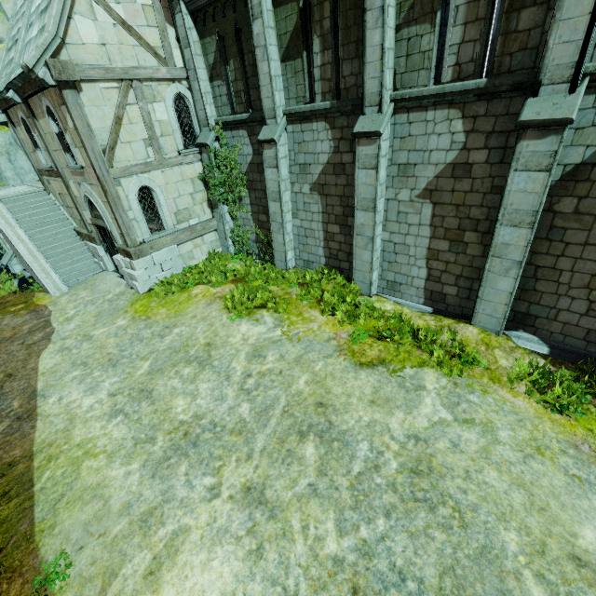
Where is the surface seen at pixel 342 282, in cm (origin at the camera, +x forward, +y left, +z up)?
(1017, -151, 52)

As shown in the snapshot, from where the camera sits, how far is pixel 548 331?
24.3 feet

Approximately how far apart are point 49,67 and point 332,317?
34.8 feet

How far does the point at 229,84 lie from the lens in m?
10.9

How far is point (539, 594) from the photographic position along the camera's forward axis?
3.66 metres

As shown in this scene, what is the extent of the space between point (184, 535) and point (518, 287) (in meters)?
8.80

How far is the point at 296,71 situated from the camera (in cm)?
895

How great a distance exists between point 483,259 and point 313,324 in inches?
190

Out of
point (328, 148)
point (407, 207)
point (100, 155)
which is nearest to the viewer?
point (407, 207)

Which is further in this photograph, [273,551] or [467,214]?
[467,214]

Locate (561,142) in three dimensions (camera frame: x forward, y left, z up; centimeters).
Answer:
(563, -497, 293)

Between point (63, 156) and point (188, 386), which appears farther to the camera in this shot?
point (63, 156)

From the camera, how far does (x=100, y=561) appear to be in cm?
472

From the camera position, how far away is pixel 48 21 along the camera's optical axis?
8.32m

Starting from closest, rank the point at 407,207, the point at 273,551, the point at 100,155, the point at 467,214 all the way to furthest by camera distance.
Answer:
the point at 273,551 → the point at 467,214 → the point at 407,207 → the point at 100,155

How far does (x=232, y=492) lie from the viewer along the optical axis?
5.18 metres

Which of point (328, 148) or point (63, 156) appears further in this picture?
point (63, 156)

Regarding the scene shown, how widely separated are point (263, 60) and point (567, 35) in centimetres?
742

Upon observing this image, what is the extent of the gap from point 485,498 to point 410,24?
9.55 meters

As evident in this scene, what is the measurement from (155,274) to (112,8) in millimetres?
8518

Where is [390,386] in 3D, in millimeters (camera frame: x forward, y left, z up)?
(6516, -2026, -1945)

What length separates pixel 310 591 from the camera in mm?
3885

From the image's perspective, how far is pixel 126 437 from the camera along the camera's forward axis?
6.61 metres
